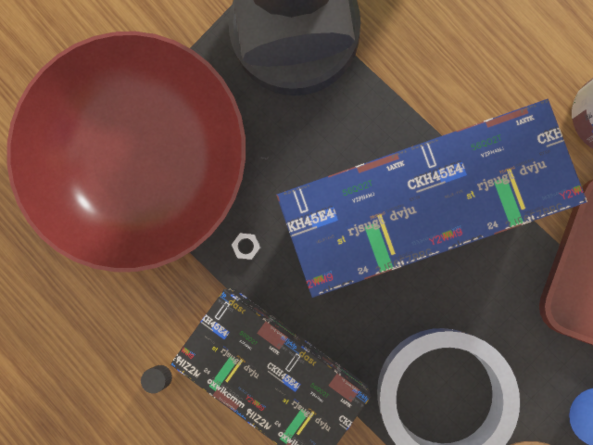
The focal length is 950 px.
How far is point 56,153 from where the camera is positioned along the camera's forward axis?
2.412 ft

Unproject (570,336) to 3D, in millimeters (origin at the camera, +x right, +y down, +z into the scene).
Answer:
(207, 87, 723)

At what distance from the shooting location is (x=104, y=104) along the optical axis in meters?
0.745

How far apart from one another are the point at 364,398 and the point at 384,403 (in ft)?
0.104

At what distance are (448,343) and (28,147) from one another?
34.7 cm

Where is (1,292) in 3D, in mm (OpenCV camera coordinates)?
(-236, 56, 749)

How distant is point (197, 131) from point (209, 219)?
0.078 meters

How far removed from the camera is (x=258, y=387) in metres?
0.659

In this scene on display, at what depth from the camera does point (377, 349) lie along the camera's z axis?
0.732 meters

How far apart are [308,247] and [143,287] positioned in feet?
0.813

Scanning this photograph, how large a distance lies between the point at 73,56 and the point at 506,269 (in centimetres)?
36.7

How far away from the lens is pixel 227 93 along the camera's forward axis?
0.694 meters

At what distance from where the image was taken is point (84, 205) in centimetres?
73.8

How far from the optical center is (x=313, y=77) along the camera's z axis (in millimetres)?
712

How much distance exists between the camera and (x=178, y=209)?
0.737m

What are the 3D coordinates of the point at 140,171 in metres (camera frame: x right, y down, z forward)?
(-0.124, -0.040, 0.745)

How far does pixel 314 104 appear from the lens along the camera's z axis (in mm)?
746
